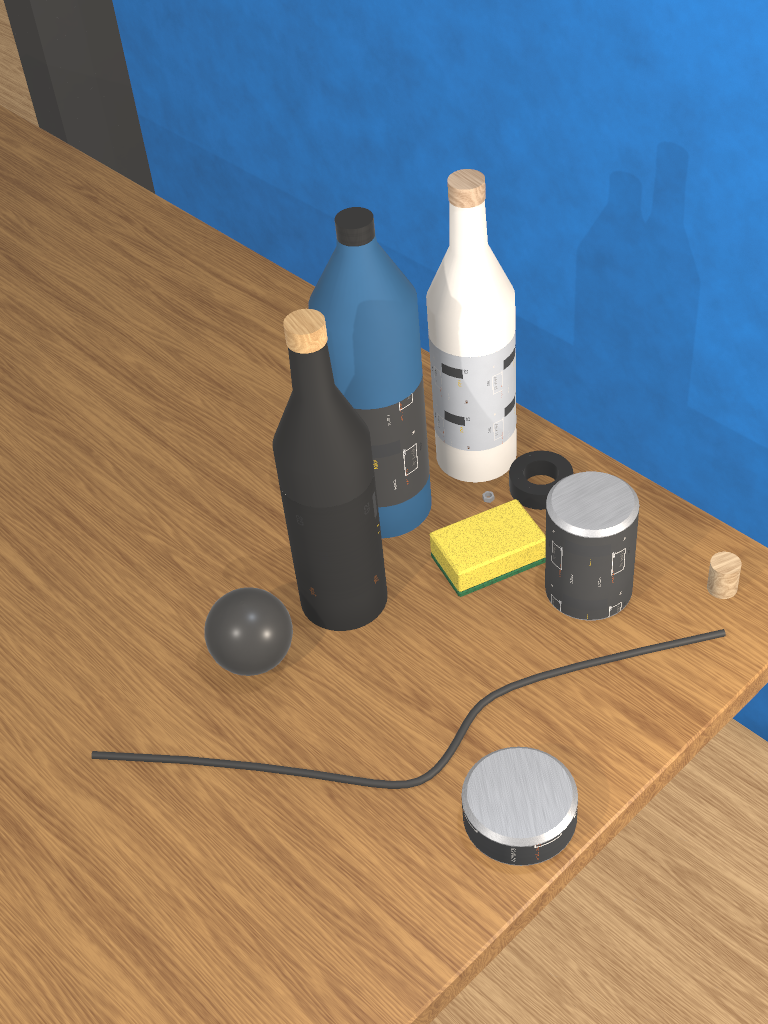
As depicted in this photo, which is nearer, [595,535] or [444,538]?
[595,535]

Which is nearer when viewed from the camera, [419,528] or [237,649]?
[237,649]

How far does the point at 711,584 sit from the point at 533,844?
30.4cm

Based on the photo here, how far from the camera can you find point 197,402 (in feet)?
4.589

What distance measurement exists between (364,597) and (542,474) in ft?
0.777

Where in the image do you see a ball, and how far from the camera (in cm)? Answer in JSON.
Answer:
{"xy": [248, 631], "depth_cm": 109.9}

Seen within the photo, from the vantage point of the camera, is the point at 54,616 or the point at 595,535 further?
the point at 54,616

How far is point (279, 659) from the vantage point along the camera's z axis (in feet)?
3.687

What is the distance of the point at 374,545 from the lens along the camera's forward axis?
112.8cm

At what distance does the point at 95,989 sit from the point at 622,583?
51.3 cm

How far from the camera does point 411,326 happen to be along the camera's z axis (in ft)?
3.622

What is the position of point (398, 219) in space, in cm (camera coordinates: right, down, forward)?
(2.0, -39.9, 188.7)

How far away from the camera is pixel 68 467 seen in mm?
1345

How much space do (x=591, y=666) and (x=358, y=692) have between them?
0.191 m

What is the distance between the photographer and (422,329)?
1.993 m

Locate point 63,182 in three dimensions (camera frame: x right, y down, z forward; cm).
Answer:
(-39.6, -40.8, 171.1)

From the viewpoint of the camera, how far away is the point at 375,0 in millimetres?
1673

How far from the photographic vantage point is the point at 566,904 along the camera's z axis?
178.0 centimetres
